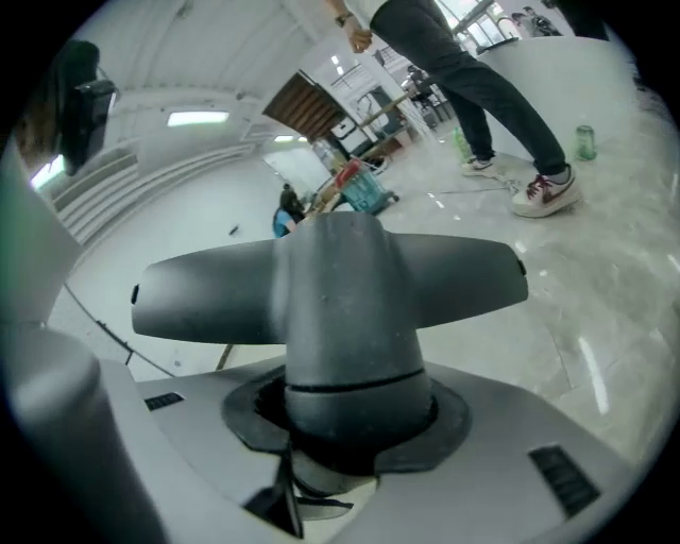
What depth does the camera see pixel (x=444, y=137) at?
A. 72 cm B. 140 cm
B. 140 cm
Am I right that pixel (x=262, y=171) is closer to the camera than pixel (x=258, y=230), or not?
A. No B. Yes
A. No
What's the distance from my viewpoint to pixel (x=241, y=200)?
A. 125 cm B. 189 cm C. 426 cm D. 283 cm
D. 283 cm
